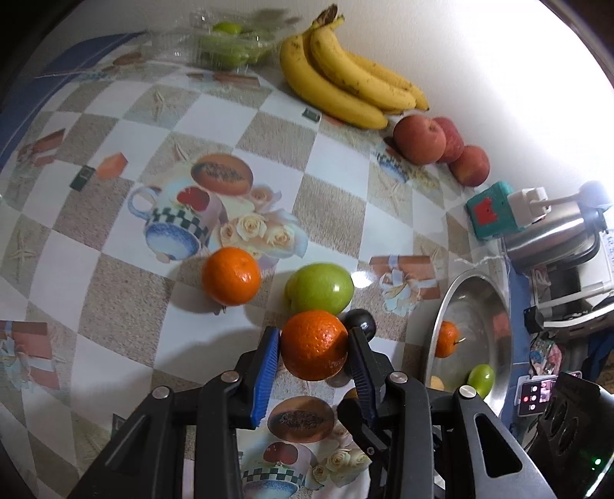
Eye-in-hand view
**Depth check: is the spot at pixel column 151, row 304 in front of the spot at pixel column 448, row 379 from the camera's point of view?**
yes

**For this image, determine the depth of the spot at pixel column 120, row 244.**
12.8 centimetres

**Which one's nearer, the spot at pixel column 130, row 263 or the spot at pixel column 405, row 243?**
the spot at pixel column 130, row 263

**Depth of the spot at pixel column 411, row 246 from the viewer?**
23.5 centimetres

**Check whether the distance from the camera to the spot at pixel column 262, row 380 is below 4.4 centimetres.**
no

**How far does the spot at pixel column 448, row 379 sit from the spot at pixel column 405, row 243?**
16.6 centimetres

